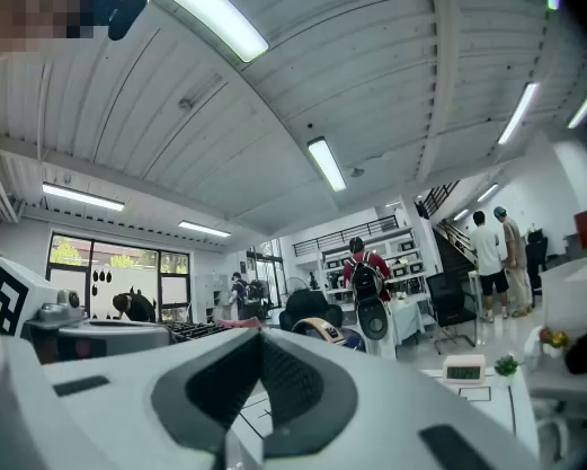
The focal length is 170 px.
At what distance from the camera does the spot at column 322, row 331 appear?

Approx. 0.37 m.

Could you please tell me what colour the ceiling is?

White or pale grey

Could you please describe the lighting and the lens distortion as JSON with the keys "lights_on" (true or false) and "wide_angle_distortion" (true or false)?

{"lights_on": true, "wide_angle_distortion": true}

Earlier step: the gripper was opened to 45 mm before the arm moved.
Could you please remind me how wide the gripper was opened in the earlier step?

45 mm

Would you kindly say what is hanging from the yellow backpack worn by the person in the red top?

The backpack is black, not yellow

